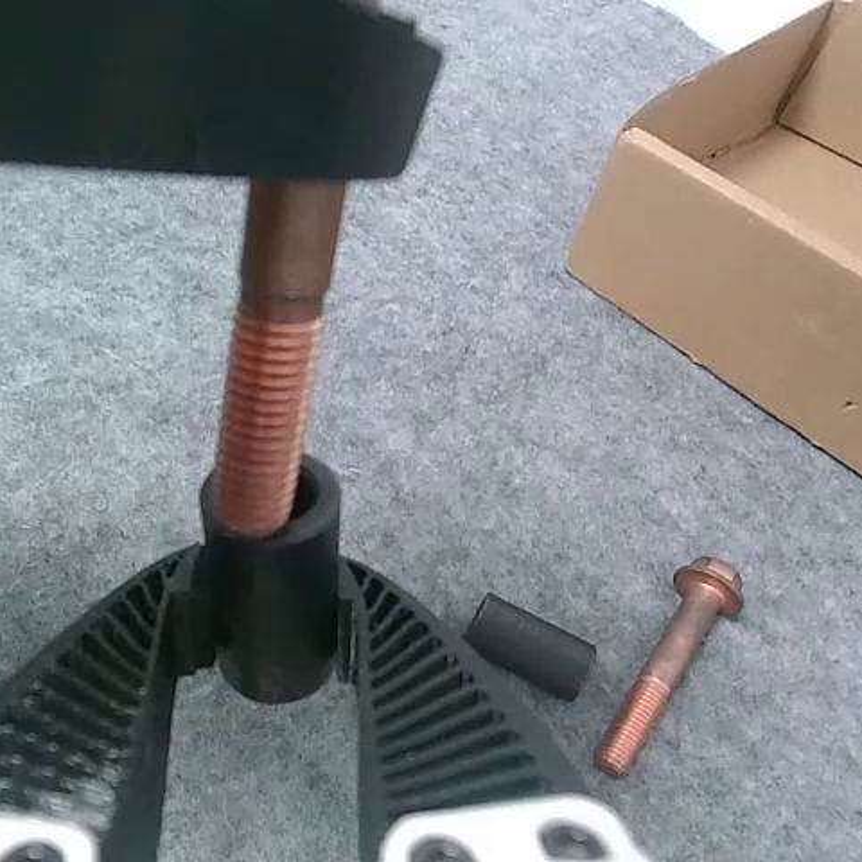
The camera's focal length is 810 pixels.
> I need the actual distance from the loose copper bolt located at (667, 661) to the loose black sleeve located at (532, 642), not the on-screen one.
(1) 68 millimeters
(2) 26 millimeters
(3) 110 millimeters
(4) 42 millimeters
(4) 42 millimeters
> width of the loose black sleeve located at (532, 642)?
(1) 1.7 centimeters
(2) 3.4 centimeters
(1) 1.7 centimeters
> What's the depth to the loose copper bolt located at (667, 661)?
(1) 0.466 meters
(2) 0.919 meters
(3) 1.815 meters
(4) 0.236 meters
(4) 0.236 meters
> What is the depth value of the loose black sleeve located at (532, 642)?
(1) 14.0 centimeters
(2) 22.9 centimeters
(2) 22.9 centimeters
